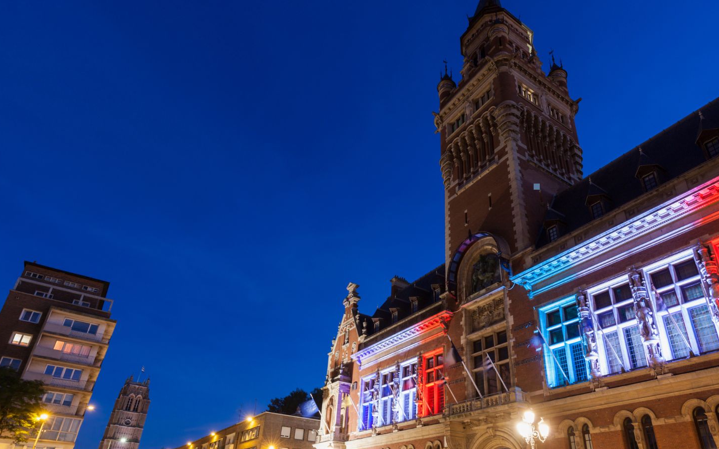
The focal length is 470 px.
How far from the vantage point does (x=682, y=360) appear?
19696mm

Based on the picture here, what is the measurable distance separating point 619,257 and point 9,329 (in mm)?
57086

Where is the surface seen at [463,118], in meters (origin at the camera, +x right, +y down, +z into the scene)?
(9.82, -9.91, 44.49)

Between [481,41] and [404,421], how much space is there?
36.9m

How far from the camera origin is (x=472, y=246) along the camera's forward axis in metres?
34.7

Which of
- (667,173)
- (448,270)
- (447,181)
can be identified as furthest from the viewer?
(447,181)

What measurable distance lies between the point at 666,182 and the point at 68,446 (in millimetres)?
56262

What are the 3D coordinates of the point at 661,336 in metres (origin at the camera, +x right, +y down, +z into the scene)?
(13.84, 5.12, 21.09)

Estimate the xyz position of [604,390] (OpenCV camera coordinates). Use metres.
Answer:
(11.75, 7.94, 22.03)

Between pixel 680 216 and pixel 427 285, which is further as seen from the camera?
pixel 427 285

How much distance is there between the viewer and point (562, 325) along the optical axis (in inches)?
1024

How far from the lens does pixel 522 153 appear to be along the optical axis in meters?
35.9

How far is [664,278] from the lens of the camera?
22124 mm

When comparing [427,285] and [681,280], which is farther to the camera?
[427,285]

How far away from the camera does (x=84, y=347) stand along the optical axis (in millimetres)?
52666

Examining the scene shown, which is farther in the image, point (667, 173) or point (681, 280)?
point (667, 173)

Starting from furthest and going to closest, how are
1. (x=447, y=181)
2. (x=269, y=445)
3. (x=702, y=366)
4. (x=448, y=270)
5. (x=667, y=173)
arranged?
(x=269, y=445), (x=447, y=181), (x=448, y=270), (x=667, y=173), (x=702, y=366)

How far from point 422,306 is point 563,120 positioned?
21315 mm

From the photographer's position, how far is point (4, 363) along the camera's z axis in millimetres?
47846

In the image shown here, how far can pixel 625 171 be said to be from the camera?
29427mm

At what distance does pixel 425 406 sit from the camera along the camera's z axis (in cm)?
3447

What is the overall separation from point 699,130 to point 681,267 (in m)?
7.72

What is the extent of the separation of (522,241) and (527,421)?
14.2 meters
